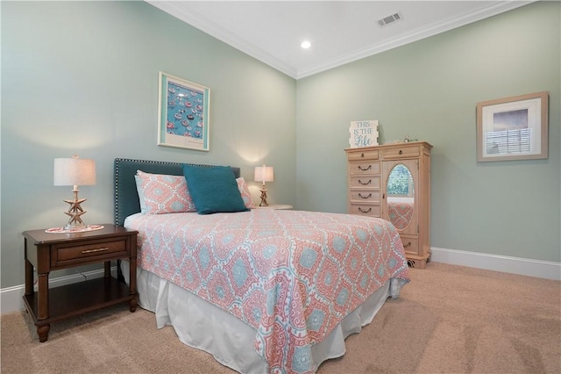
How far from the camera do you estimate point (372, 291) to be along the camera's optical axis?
1.81 meters

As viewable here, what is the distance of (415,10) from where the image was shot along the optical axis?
315cm

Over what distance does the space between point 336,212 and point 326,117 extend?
5.15 ft

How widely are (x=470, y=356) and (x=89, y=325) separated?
2377 millimetres

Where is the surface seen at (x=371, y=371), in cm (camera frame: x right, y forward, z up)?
(46, 135, -93)

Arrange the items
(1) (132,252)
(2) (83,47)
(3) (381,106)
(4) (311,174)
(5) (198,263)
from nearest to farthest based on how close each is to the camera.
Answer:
(5) (198,263) < (1) (132,252) < (2) (83,47) < (3) (381,106) < (4) (311,174)

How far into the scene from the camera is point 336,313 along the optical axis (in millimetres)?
1395

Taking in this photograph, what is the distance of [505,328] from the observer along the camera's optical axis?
1.78 meters

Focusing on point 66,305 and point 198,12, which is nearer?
point 66,305

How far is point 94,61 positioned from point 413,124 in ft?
12.1

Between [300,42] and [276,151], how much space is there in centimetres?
162

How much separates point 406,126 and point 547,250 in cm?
201

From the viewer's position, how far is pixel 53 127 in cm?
224

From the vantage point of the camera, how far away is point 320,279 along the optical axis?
1.30m

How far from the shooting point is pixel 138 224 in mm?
2213

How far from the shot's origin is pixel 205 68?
3.40 metres

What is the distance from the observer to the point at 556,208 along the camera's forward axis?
108 inches

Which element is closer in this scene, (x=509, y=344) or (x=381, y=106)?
(x=509, y=344)

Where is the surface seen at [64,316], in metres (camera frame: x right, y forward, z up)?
(-1.36, 1.70, -0.82)

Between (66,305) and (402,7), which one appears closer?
(66,305)

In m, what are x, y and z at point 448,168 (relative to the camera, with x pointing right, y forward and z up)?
(2.09, 3.35, 0.23)

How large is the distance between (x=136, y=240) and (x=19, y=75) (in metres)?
1.57

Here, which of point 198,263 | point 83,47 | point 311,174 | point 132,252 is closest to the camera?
point 198,263
